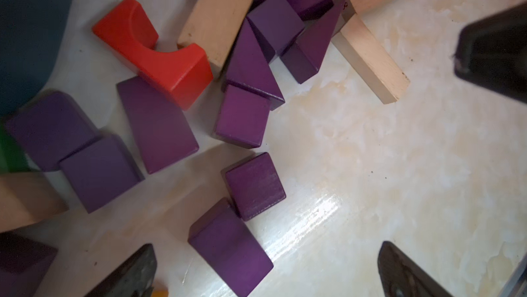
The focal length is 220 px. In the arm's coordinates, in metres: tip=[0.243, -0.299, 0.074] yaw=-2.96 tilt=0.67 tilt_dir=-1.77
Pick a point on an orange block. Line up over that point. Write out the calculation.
Orange block: at (177, 72)
Where the gripper would land: (247, 228)
Error right in the picture ≈ -0.040 m
Error up in the picture ≈ 0.080 m
Picture right, in the arm's axes = (cos(yaw), sin(yaw)) = (cos(-2.96), sin(-2.96)) = (-0.984, -0.181)
Picture up, in the arm's axes = (-sin(yaw), cos(yaw)) = (0.181, -0.984)
Move = error right × picture right + error up × picture up = -0.040 × (-0.984, -0.181) + 0.080 × (0.181, -0.984) = (0.054, -0.071) m
New position = tip + move = (0.243, -0.299) + (0.054, -0.071) = (0.297, -0.370) m
Length of the move = √(0.054² + (-0.071)²) = 0.089 m
Lined up to begin with (within 0.02 m)? 0.089 ≥ 0.02, so no
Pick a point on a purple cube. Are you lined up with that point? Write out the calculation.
Purple cube: at (221, 239)
Where the gripper would land: (247, 228)
Error right in the picture ≈ -0.015 m
Error up in the picture ≈ -0.004 m
Picture right, in the arm's axes = (cos(yaw), sin(yaw)) = (cos(-2.96), sin(-2.96)) = (-0.984, -0.181)
Picture up, in the arm's axes = (-sin(yaw), cos(yaw)) = (0.181, -0.984)
Move = error right × picture right + error up × picture up = -0.015 × (-0.984, -0.181) + (-0.004) × (0.181, -0.984) = (0.014, 0.007) m
New position = tip + move = (0.243, -0.299) + (0.014, 0.007) = (0.257, -0.292) m
Length of the move = √(0.014² + 0.007²) = 0.016 m
Lined up (within 0.02 m)? 0.016 < 0.02, so yes
